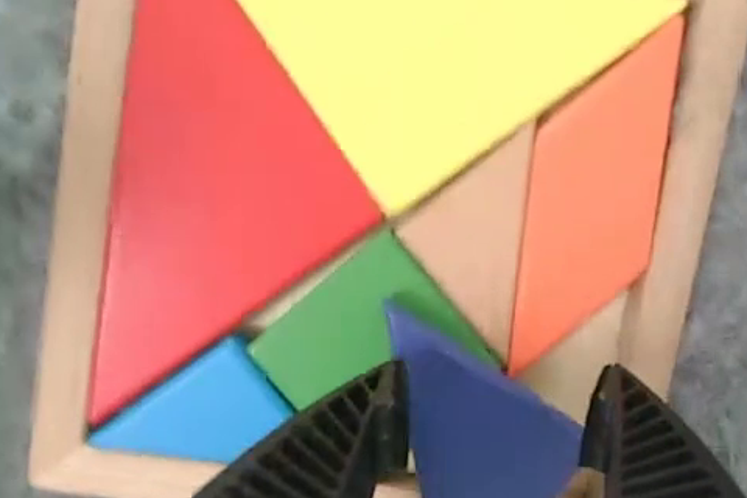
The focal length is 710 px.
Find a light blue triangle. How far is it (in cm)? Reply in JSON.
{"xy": [198, 413], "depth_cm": 13.9}
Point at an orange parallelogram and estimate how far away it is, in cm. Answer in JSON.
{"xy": [596, 196], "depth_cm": 13.9}
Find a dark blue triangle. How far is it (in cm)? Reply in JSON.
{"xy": [478, 483], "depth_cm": 12.9}
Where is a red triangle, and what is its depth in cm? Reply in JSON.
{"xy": [207, 196], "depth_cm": 13.5}
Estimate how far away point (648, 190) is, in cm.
13.9
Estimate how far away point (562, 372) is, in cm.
14.4
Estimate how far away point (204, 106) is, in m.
0.134
